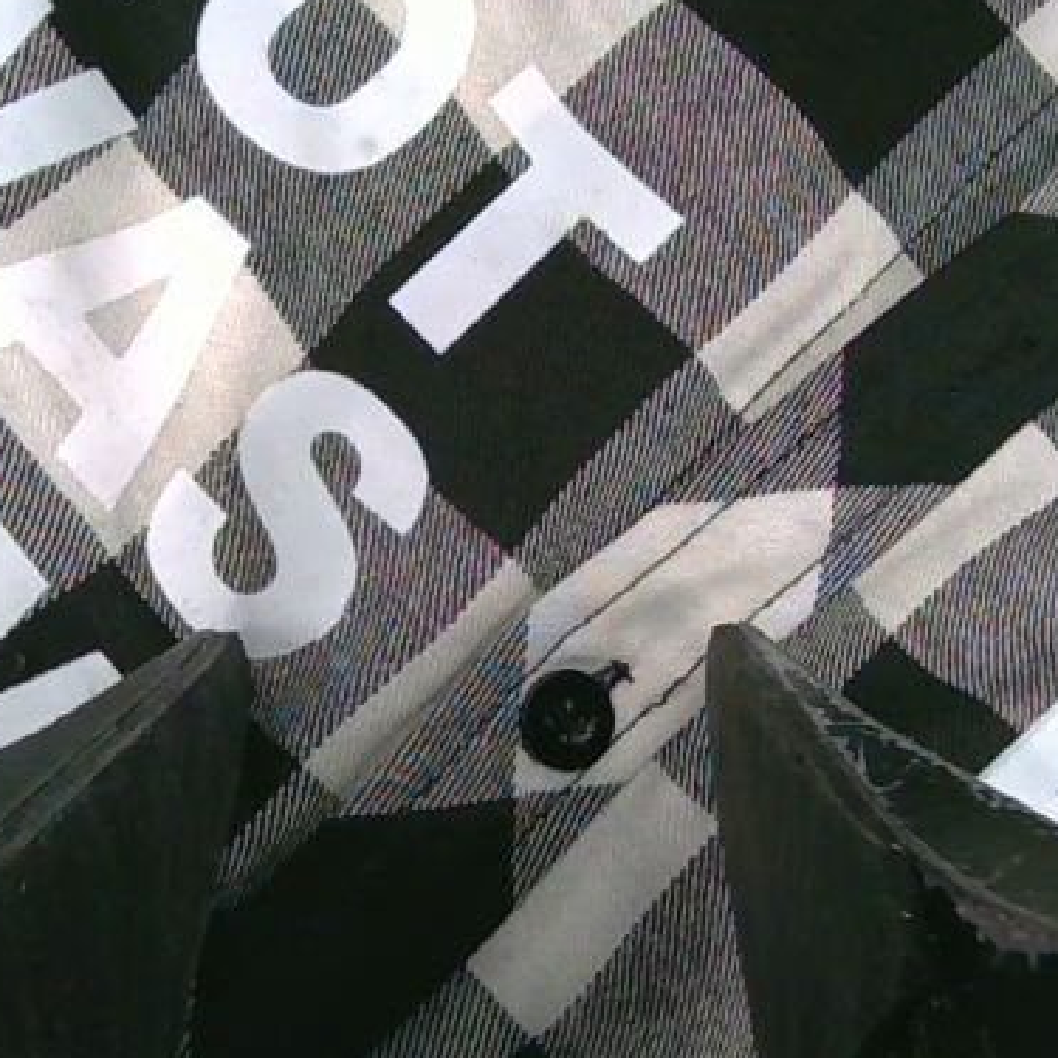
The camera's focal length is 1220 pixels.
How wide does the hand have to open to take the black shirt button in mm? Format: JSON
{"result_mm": 12}
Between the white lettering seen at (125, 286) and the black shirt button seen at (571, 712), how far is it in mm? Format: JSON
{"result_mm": 78}
